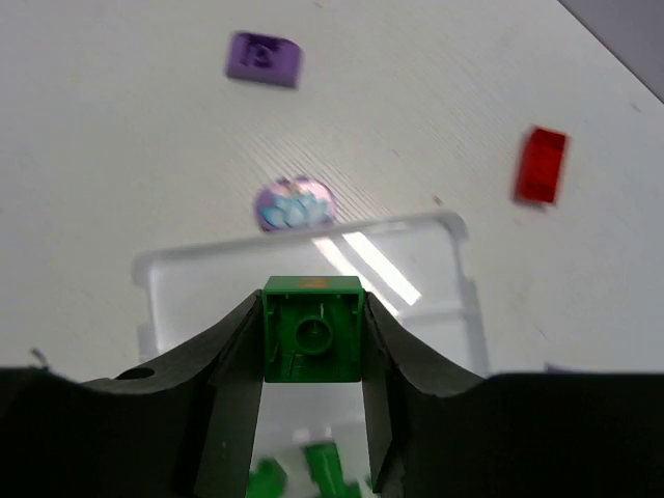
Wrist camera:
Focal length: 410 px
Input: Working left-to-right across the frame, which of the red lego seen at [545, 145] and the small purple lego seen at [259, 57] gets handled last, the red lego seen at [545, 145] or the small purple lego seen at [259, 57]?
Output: the red lego
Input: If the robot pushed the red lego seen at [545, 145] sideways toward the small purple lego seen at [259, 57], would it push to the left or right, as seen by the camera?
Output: left
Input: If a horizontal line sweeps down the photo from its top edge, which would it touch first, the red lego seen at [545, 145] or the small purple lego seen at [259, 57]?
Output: the small purple lego
